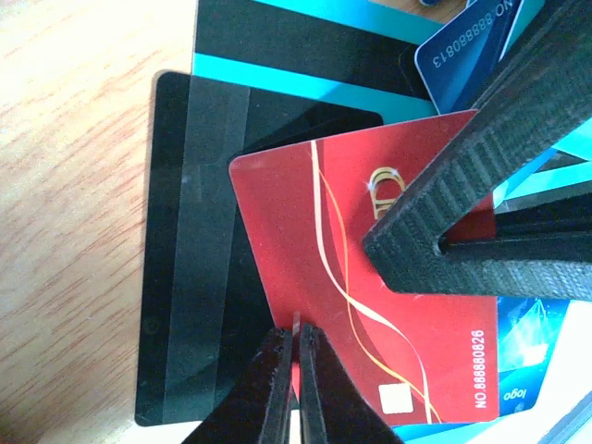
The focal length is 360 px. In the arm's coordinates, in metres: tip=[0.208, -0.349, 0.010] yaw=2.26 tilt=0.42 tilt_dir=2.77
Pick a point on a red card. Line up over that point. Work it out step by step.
Red card: pixel (418, 353)
Going straight down, the gripper lands at: (295, 347)
Gap right in the image ~ 0.027 m
Gap up in the image ~ 0.001 m
Image right, in the arm's axes = (cos(yaw), sin(yaw)) = (cos(2.26), sin(2.26)) = (-0.636, 0.772)
Image up, in the arm's axes = (-sin(yaw), cos(yaw)) = (-0.772, -0.636)
Move = gap right * image right + gap up * image up = 0.027 * (-0.636, 0.772) + 0.001 * (-0.772, -0.636) = (-0.018, 0.020) m
Target = tip + move = (0.208, -0.349) + (-0.018, 0.020) = (0.190, -0.329) m
Length of the move = sqrt((-0.018)**2 + 0.020**2) = 0.027 m
Lined up before the move (within 0.02 m)? 0.027 >= 0.02, so no
